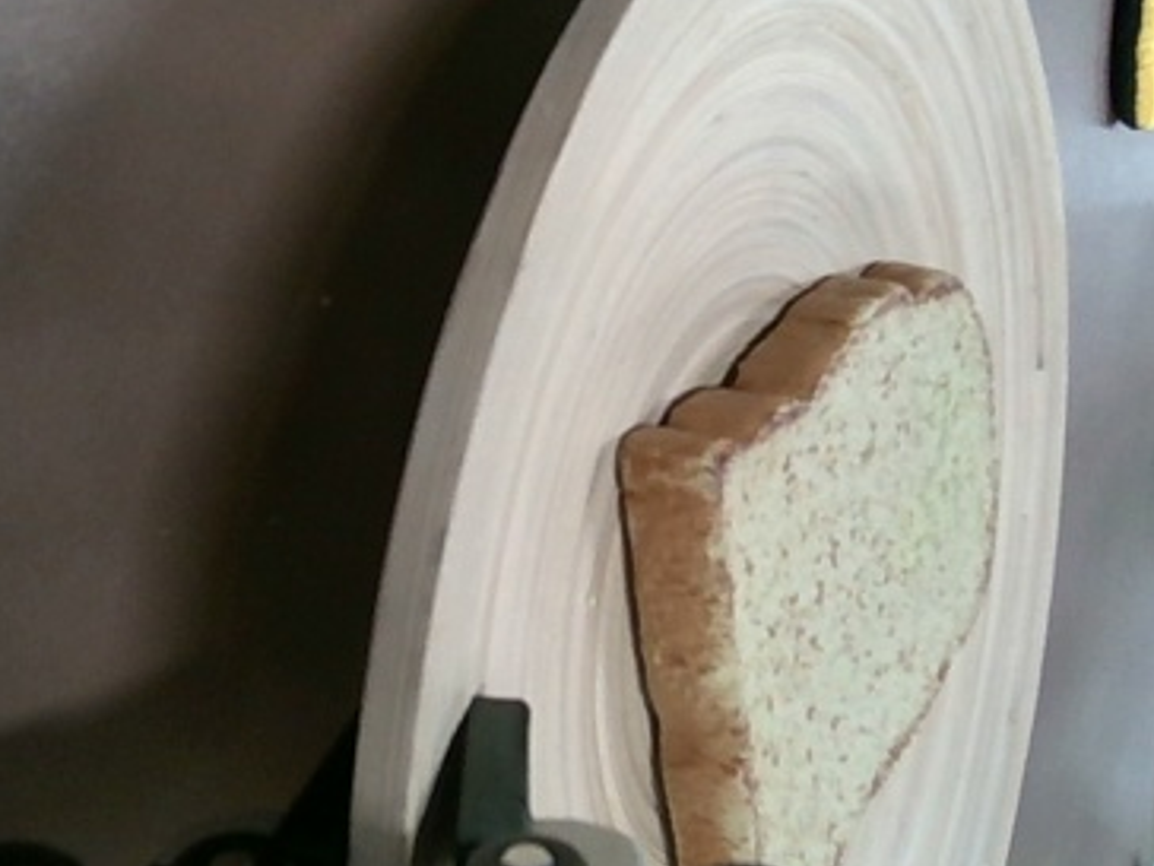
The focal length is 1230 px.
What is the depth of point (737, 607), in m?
0.216
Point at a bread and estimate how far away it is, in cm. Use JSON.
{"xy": [806, 499], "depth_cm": 23.4}
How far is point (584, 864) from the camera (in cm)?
11.9
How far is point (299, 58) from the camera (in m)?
0.165
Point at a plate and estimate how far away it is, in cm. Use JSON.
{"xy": [794, 84], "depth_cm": 23.0}
